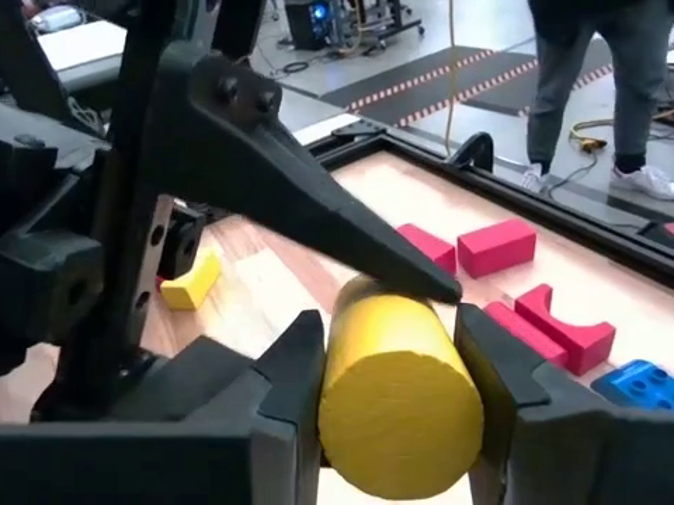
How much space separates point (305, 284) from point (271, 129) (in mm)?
323

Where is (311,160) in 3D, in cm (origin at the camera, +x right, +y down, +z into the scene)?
(-0.7, -2.5, 12.5)

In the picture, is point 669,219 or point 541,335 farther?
point 669,219

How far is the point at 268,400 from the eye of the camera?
6.4 cm

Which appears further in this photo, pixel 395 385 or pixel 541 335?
pixel 541 335

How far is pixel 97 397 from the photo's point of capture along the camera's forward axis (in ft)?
0.41

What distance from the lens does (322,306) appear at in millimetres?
413

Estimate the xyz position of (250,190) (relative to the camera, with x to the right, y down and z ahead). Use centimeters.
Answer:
(-1.9, -1.4, 10.1)

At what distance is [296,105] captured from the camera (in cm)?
383.1

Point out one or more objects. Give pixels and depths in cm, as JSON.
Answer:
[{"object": "yellow cylinder block", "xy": [398, 386], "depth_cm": 7.4}]

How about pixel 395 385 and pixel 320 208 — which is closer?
pixel 395 385

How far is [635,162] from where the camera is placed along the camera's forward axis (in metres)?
1.96

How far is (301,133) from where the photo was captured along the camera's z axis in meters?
0.75

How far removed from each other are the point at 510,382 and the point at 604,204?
87.16 inches

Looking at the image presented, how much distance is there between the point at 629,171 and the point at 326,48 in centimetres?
403.1

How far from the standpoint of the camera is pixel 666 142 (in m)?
2.29

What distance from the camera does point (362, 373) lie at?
7.4cm

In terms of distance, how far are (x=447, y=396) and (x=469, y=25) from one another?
5.36 metres
